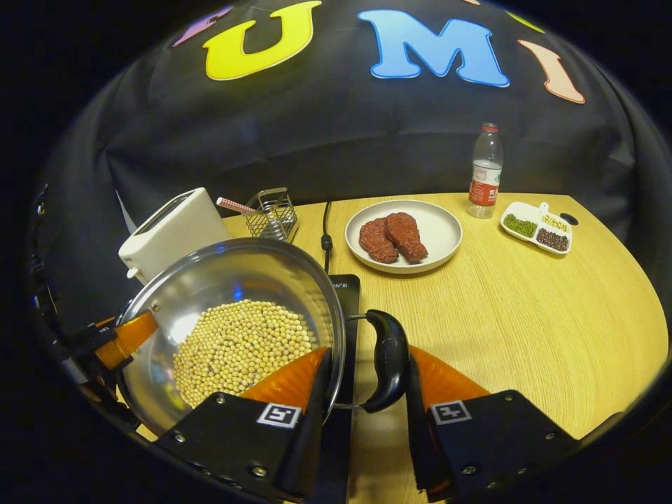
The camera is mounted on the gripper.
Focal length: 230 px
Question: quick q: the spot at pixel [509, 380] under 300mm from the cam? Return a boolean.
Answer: true

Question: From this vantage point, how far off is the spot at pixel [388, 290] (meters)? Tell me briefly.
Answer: The camera sees the spot at pixel [388, 290] at a depth of 0.317m.

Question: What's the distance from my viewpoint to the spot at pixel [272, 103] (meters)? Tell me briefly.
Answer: The camera is separated from the spot at pixel [272, 103] by 0.393m.

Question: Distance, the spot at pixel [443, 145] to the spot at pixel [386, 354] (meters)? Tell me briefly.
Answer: The spot at pixel [443, 145] and the spot at pixel [386, 354] are 0.510m apart.

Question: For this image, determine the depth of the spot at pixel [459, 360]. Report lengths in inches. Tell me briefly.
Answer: The spot at pixel [459, 360] appears at a camera distance of 8.0in.

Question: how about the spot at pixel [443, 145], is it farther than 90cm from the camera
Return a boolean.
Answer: false

